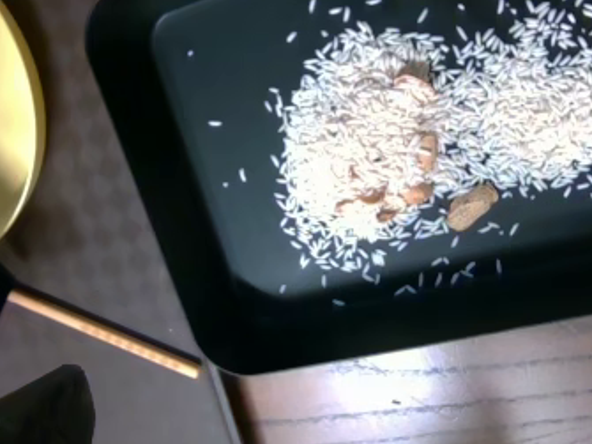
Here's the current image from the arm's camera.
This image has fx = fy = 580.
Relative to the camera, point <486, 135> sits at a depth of 256 millimetres.
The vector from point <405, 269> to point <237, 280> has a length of 90 millimetres.
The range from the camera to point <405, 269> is 287 millimetres.
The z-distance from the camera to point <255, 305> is 315 millimetres.
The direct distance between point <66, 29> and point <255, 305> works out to 171 millimetres.
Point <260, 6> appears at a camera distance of 266 millimetres.
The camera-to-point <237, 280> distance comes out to 314 millimetres.
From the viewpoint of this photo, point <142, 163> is 275 millimetres away.
